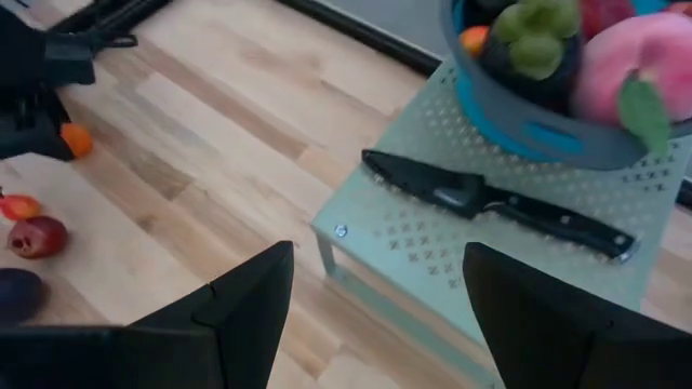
> Of the bowl at (542,136) and the perforated green stand at (411,249), which is a longer way from the camera?
Options: the perforated green stand | the bowl
the perforated green stand
> distance from camera to the spot at (102,41)?
Options: 157 millimeters | 357 millimeters | 237 millimeters | 537 millimeters
537 millimeters
> How far does the camera sit from the black knife at (497,200)?
Options: 533 millimeters | 368 millimeters | 255 millimeters
255 millimeters
> Now determine: the spot at (75,187) or the spot at (601,108), which is farther from the camera?
Options: the spot at (601,108) | the spot at (75,187)
the spot at (75,187)
> Which one is more distant from the lens: the spot at (28,95) or the spot at (235,353)?
Options: the spot at (28,95) | the spot at (235,353)
the spot at (28,95)
> In this picture, how far from the camera is the spot at (625,283)?
Options: 462 millimeters | 238 millimeters
238 millimeters
> Please give distance of the spot at (75,187) from the black knife at (497,200).
Options: 479 millimeters | 879 millimeters | 1614 millimeters | 2962 millimeters
479 millimeters
